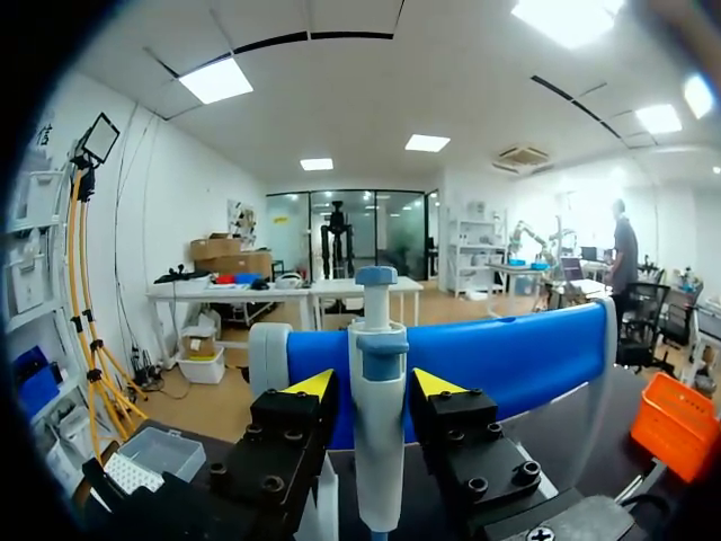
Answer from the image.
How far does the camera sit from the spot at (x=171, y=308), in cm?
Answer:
170.9cm from the camera.
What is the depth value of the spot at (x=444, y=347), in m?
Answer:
It's 0.122m away.
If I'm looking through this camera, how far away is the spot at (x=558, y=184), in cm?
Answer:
Estimated at 376.8cm.
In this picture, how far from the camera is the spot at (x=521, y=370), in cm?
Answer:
Somewhere near 12.6cm.
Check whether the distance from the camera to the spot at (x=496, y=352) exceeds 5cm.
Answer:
yes
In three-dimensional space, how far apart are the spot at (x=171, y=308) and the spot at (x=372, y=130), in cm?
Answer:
Around 327.0cm, point to point.
